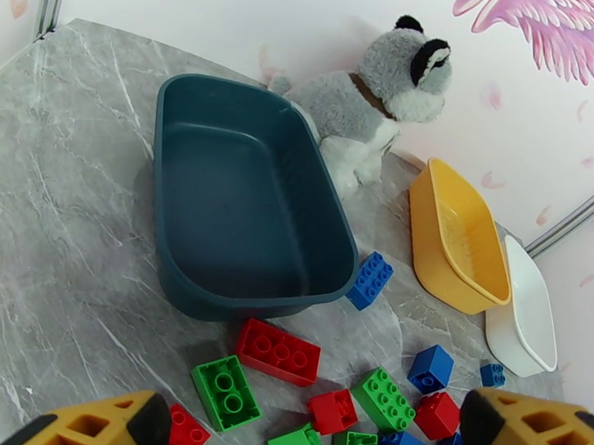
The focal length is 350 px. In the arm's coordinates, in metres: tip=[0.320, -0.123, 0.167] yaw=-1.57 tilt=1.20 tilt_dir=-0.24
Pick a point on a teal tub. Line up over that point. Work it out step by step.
Teal tub: pixel (244, 303)
Where the gripper would land: (203, 434)
Error right in the image ≈ 0.006 m
Error up in the image ≈ 0.080 m
Image right, in the arm's axes = (cos(yaw), sin(yaw)) = (cos(-1.57), sin(-1.57)) = (0.001, -1.000)
Image up, in the arm's axes = (-sin(yaw), cos(yaw)) = (1.000, 0.001)
Move = error right × image right + error up × image up = 0.006 × (0.001, -1.000) + 0.080 × (1.000, 0.001) = (0.080, -0.006) m
New position = tip + move = (0.320, -0.123) + (0.080, -0.006) = (0.400, -0.129) m
Length of the move = √(0.080² + (-0.006)²) = 0.080 m
Already lined up (within 0.02 m)? 0.080 ≥ 0.02, so no
